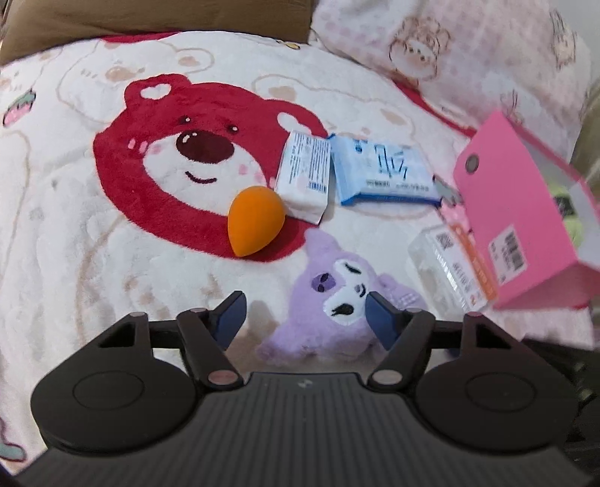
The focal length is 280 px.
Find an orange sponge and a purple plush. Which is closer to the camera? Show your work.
Orange sponge: at (255, 221), depth ≈ 18.4 cm
Purple plush: at (334, 296), depth ≈ 15.9 cm
Comparison: 15.9 < 18.4
Closer to the camera: purple plush
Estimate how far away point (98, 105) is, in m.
0.23
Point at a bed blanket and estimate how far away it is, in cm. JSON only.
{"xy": [75, 225], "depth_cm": 15.5}
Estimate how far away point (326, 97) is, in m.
0.33
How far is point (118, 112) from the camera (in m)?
0.23
